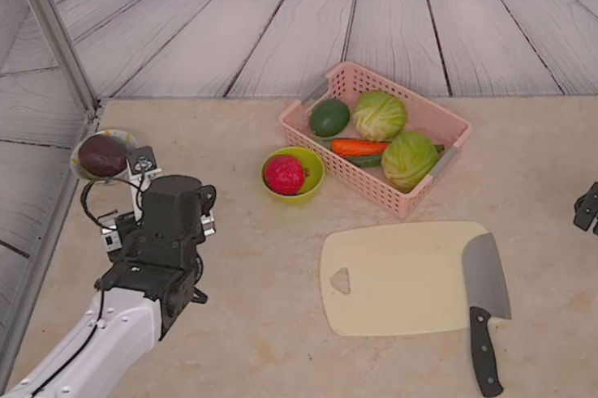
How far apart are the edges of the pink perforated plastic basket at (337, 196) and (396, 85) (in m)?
0.243
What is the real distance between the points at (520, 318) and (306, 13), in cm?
63.3
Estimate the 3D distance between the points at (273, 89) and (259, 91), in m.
0.030
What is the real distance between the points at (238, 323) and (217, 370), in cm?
7.6
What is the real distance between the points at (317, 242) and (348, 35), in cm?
39.7
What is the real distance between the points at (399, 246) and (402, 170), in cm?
12.6
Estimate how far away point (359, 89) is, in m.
1.215
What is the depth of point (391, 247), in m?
1.011
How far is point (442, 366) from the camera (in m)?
0.888
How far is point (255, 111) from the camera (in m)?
1.236
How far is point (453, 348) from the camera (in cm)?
90.0
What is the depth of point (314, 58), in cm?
119.6
